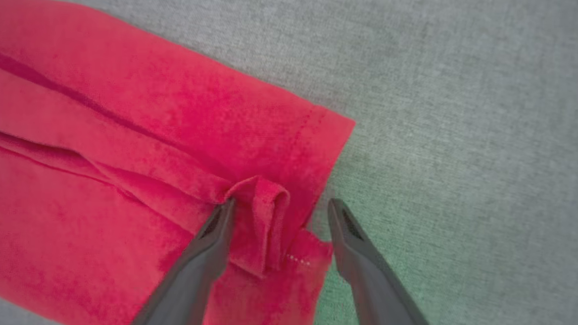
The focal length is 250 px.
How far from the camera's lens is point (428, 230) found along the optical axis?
4.30 inches

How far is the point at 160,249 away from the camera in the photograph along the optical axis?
10.6 centimetres

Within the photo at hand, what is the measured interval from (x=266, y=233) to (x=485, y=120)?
104mm

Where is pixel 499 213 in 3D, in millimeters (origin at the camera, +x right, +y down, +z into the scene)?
(91, 22, 109)

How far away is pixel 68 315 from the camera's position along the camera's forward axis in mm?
109

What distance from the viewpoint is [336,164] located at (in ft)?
0.358

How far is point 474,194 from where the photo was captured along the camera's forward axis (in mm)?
109

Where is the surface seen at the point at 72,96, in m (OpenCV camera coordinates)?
(-0.098, -0.030, 0.106)

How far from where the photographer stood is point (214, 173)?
0.339 feet

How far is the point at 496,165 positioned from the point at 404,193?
0.042m

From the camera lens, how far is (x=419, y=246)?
0.109 m

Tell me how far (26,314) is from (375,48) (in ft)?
0.719

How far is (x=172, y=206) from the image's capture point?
0.103 m

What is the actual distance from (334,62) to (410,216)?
7.5 cm

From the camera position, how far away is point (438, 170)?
0.356ft

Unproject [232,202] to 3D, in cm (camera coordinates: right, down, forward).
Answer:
(-2.3, 1.6, 9.9)

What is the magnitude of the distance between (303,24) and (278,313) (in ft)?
0.416

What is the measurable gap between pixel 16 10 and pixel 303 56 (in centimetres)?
13.8
